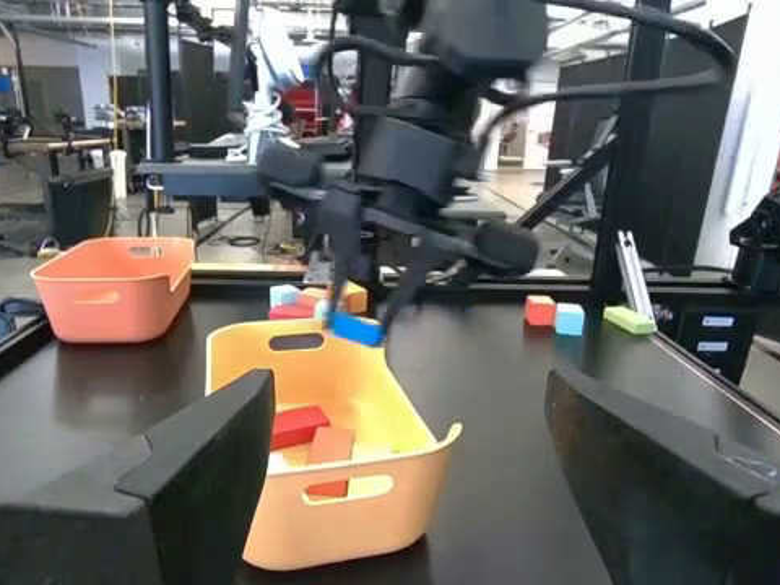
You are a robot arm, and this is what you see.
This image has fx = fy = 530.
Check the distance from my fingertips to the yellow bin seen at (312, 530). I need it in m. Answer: 0.197 m
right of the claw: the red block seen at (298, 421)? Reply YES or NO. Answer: NO
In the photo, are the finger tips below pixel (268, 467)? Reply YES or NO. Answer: NO
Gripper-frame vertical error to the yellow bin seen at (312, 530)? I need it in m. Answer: down by 0.152 m
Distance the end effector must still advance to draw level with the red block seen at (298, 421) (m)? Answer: 0.246 m
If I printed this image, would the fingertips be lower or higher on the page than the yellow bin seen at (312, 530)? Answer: higher
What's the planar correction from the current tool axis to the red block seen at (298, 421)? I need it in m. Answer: left by 0.062 m / down by 0.169 m
